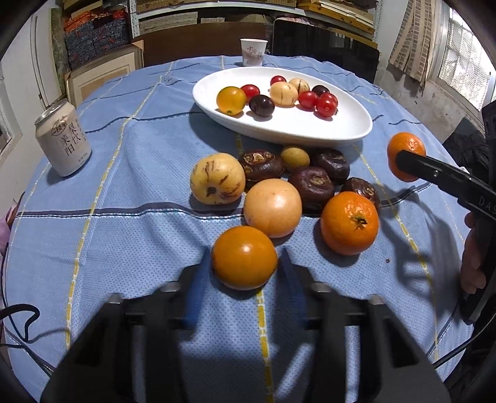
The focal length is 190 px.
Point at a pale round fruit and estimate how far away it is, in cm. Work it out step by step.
Pixel: (273, 208)
Edge pixels: (248, 191), (299, 222)
Span in the image = √((299 - 248)² + (222 - 191)²) = 60 px
Real span ≈ 4.1 cm
Distance = focal length × real span / span in the image = 190 × 4.1 / 60 = 13.0 cm
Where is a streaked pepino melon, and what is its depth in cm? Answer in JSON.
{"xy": [217, 178], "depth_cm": 12.7}
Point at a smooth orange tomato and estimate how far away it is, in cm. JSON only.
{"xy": [244, 257], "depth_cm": 9.4}
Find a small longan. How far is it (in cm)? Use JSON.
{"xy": [295, 158], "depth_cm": 16.2}
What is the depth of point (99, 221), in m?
0.14
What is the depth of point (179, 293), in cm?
7.3
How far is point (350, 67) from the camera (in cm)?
107.0
